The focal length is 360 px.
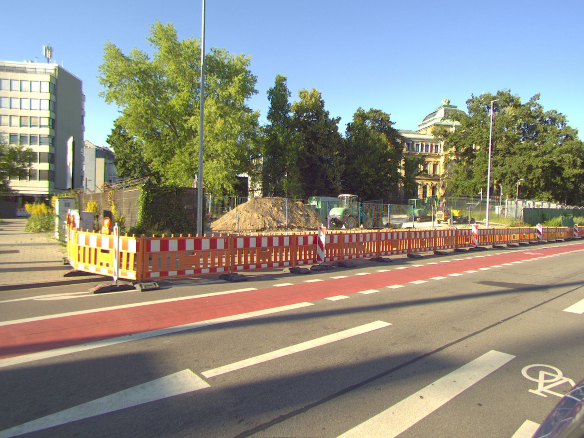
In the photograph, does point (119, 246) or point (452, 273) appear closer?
point (119, 246)

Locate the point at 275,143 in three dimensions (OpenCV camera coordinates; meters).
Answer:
(-2.08, -9.08, 45.37)

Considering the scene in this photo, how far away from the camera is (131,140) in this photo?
46.5 meters

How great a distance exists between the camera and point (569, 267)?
1149cm

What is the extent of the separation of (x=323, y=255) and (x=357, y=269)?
117 inches

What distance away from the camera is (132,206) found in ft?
47.1

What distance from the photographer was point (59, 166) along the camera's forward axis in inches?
2785

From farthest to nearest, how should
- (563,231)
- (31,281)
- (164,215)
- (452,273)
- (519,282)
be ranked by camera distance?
(563,231)
(164,215)
(452,273)
(519,282)
(31,281)

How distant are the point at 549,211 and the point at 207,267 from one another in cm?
4684

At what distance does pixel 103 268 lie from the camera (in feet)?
27.5

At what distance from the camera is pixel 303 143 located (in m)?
50.4

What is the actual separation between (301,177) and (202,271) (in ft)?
139

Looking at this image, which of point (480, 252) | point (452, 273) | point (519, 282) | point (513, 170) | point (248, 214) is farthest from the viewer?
point (513, 170)

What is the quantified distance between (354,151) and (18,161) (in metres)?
53.7

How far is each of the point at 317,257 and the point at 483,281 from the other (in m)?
4.52

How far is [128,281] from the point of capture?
27.6 ft

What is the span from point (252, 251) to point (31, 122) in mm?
73931

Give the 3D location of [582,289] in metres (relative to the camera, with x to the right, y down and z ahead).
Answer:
(6.15, 1.44, 7.80)

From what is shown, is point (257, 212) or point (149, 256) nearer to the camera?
point (149, 256)

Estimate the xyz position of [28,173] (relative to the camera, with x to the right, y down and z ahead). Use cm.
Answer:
(-4385, -718, 5935)

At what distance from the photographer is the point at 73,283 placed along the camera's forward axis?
807cm

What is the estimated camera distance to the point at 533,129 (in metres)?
62.2

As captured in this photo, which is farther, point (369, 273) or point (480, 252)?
point (480, 252)
